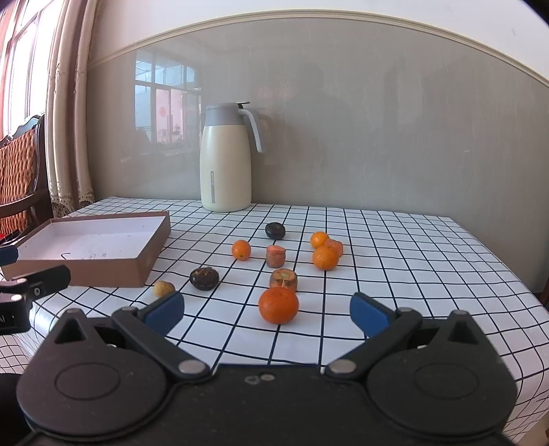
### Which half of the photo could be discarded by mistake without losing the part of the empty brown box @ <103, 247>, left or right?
right

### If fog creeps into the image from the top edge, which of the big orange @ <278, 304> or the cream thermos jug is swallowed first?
the cream thermos jug

